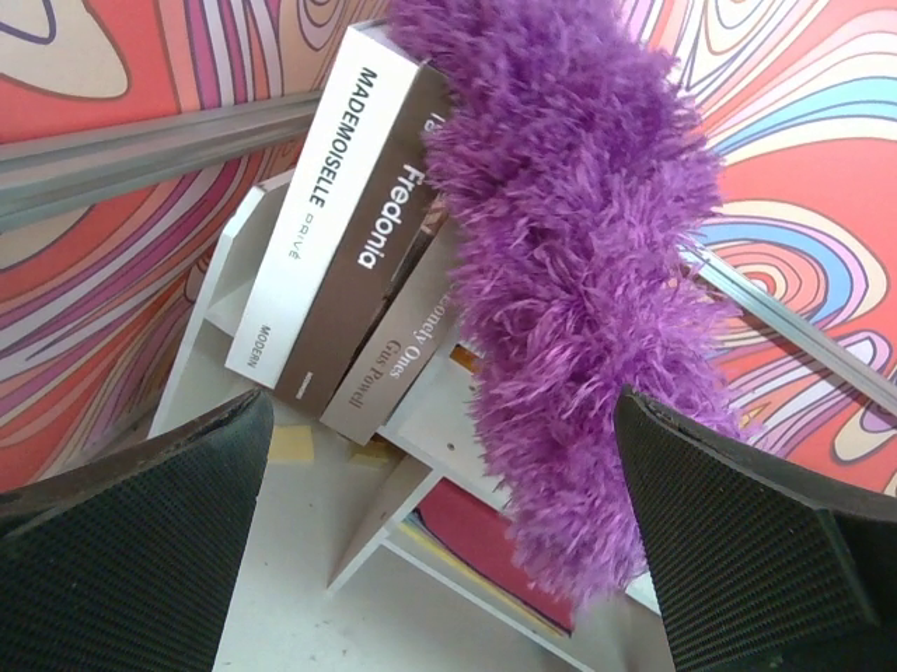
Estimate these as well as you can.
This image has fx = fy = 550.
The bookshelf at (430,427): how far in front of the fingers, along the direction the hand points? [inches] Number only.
7
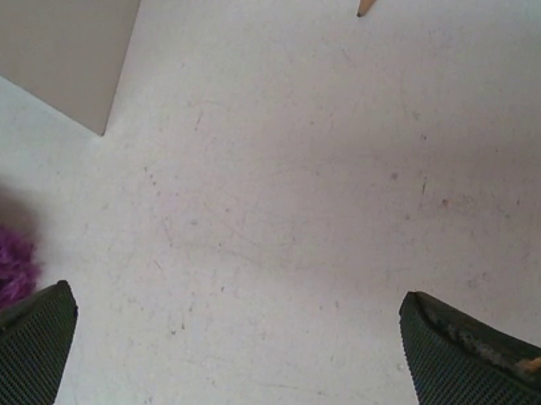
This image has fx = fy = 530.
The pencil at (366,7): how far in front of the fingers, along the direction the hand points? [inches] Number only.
7
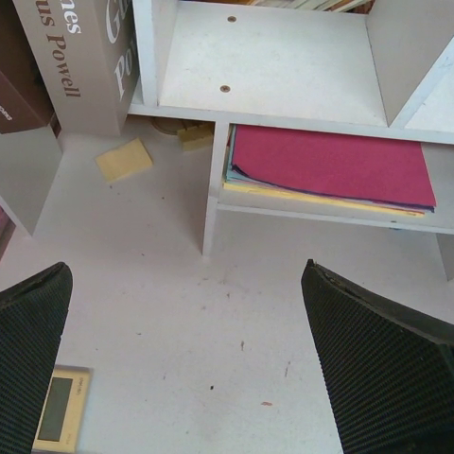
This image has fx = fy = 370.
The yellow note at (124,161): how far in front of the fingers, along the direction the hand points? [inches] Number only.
14
